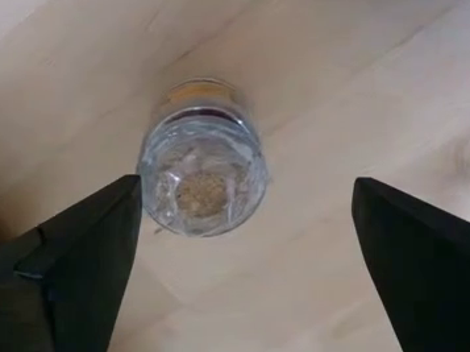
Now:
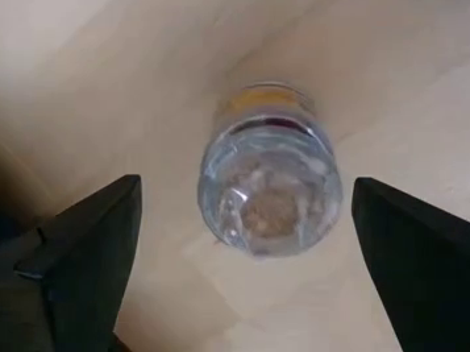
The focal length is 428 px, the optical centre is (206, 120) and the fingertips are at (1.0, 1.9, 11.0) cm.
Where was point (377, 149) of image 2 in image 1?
[304, 139]
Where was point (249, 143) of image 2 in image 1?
[183, 130]
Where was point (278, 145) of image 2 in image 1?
[209, 132]
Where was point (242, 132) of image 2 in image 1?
[177, 121]
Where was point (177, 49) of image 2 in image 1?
[116, 46]
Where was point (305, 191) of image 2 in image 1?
[233, 172]
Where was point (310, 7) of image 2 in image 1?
[240, 10]
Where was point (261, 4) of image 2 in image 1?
[196, 6]
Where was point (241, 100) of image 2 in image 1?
[177, 94]
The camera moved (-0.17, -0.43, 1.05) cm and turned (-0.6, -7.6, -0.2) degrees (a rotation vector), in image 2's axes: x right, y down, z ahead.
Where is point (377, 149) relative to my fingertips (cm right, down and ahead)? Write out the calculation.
Match in image 1: (304, 139)
Lens distortion: small
Corrected for the turn = (304, 139) rotated by (0.6, 7.6, 0.2) degrees = (366, 136)
Shift in y = 136 - 149 = -13 px
Pixels from centre = 136 - 120 = 16 px
Depth = (focal length × move down - pixels from centre × move ahead) / shift = (428 × (-0.43) - 16 × 1.05) / (-13) = (-184.04 - 16.8) / (-13) = -200.84 / (-13) = 15.4 cm
Right of the camera = (x - centre x) × depth / focal length = (377 - 206) × 15.4 / 428 = 6.2 cm
Down from the camera = (y - centre y) × depth / focal length = (149 - 120) × 15.4 / 428 = 1.0 cm
From the fingertips = (right, down, depth) - fingertips = (6.2, 1.0, 15.4) - (1.0, 1.9, 11.0) = (5.2, -0.9, 4.4) cm
Would the fingertips close on that exact spot? no
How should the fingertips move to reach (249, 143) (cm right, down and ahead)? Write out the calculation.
Match in image 1: (183, 130)
Lens distortion: small
Corrected for the turn = (183, 130) rotated by (0.6, 7.6, 0.2) degrees = (240, 126)
Shift in y = 126 - 143 = -17 px
Pixels from centre = 126 - 120 = 6 px
Depth = (focal length × move down - pixels from centre × move ahead) / shift = (428 × (-0.43) - 6 × 1.05) / (-17) = (-184.04 - 6.3) / (-17) = -190.34 / (-17) = 11.2 cm
Right of the camera = (x - centre x) × depth / focal length = (249 - 206) × 11.2 / 428 = 1.1 cm
Down from the camera = (y - centre y) × depth / focal length = (143 - 120) × 11.2 / 428 = 0.6 cm
From the fingertips = (right, down, depth) - fingertips = (1.1, 0.6, 11.2) - (1.0, 1.9, 11.0) = (0.1, -1.3, 0.2) cm
Would the fingertips close on that exact spot? maybe
